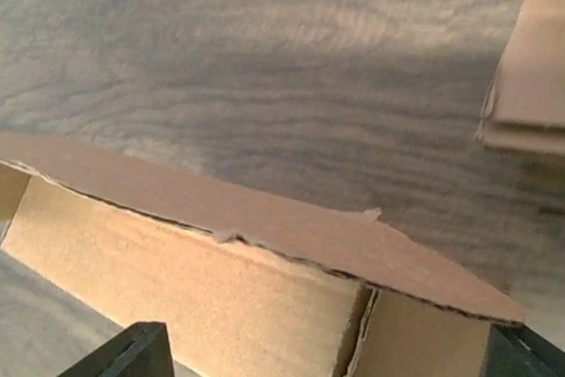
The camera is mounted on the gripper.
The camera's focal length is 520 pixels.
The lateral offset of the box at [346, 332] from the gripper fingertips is 4 millimetres right.
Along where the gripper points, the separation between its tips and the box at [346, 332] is 20 millimetres.
